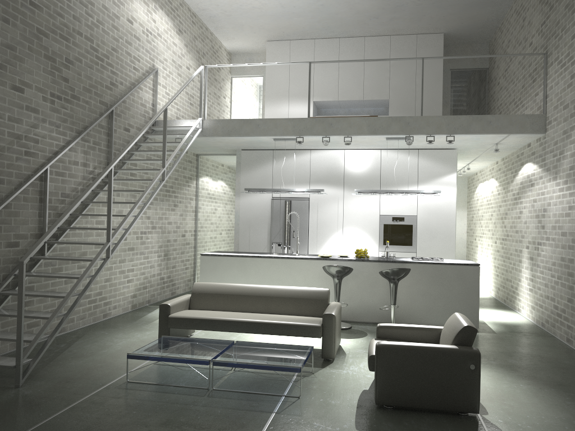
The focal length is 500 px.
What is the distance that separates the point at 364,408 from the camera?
4.14m

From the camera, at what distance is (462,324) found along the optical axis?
422cm

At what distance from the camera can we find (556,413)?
4.13 meters

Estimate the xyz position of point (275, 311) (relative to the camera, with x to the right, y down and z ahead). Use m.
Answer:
(-0.15, 1.19, 6.21)

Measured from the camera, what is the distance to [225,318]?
18.7 ft

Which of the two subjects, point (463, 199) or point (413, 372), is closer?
point (413, 372)

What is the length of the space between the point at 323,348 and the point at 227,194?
592 cm

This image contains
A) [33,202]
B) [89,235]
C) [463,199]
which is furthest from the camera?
[463,199]

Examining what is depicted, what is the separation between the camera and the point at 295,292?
6.26 metres

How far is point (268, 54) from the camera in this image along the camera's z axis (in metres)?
12.3

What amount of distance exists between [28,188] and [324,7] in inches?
280

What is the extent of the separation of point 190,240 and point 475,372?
7687 mm

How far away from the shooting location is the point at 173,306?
19.5ft

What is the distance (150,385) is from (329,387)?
1.66 metres

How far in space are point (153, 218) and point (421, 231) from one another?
4985mm

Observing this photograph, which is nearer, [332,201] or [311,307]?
[311,307]

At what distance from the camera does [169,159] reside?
7.47 m

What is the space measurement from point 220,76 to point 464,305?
8210 mm

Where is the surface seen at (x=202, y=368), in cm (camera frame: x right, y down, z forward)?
(-88, 158, 514)

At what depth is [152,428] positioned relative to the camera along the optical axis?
363cm

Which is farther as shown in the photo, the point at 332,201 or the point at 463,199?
the point at 463,199

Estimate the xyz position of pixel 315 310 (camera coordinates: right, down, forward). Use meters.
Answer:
(0.35, 1.17, 6.13)

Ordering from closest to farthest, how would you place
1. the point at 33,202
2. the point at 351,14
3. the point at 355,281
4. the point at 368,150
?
the point at 33,202, the point at 355,281, the point at 368,150, the point at 351,14
